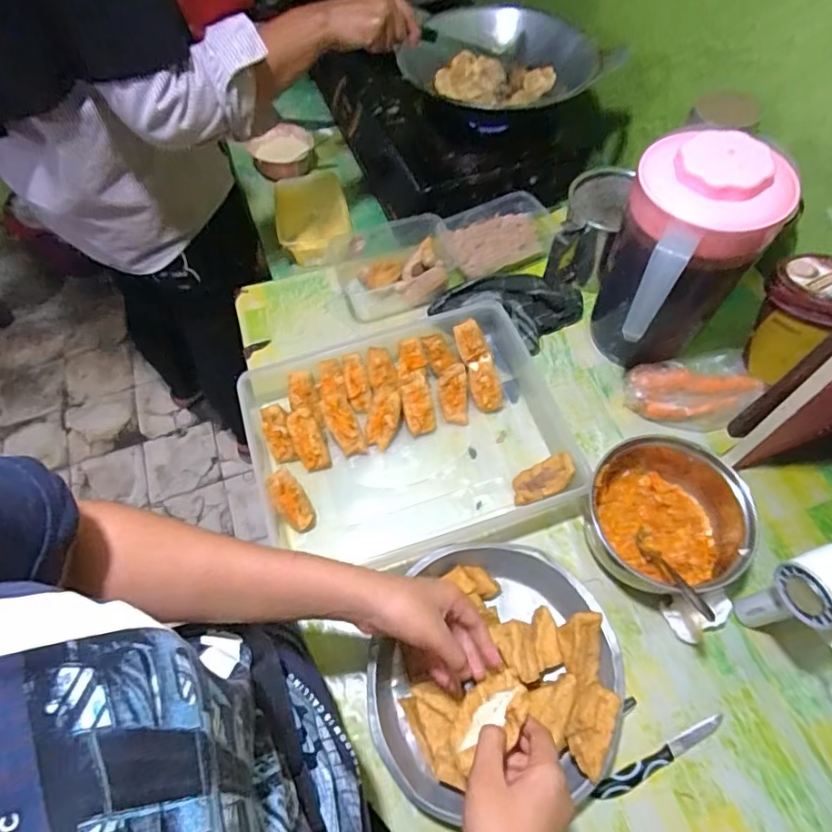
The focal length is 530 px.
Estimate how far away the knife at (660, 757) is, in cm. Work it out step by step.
Edge pixels: (592, 798), (722, 719)
Physical span across the view ≈ 14.6 cm
Apparent span = sqrt((722 - 592)^2 + (798 - 719)^2) = 152 px
Depth = focal length * physical span / apparent span = 530 * 14.6 / 152 = 50.9 cm
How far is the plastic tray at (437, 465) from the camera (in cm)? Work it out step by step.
Edge pixels: (260, 495), (557, 404)
Physical span across the view ≈ 38.2 cm
Apparent span = sqrt((557 - 260)^2 + (495 - 404)^2) = 311 px
Depth = focal length * physical span / apparent span = 530 * 38.2 / 311 = 65.1 cm
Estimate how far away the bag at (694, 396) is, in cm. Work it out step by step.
Edge pixels: (628, 407), (763, 382)
Physical span across the view ≈ 17.8 cm
Apparent span = sqrt((763 - 628)^2 + (407 - 382)^2) = 137 px
Depth = focal length * physical span / apparent span = 530 * 17.8 / 137 = 68.9 cm
